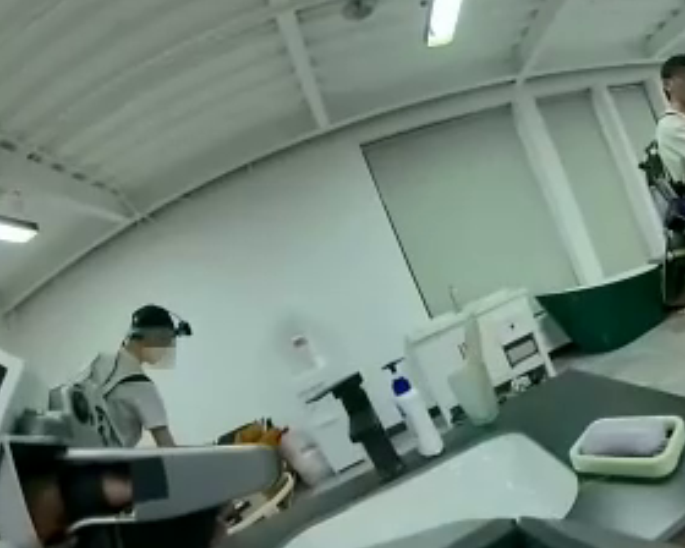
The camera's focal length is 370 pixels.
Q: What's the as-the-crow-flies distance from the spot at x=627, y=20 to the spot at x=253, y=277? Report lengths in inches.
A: 158.3
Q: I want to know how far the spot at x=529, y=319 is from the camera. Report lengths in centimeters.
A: 252.3
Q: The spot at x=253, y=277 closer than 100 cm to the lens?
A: no
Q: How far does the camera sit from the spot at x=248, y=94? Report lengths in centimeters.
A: 277.1
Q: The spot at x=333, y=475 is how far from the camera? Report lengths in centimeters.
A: 279.9
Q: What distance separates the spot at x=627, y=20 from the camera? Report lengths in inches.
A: 95.7
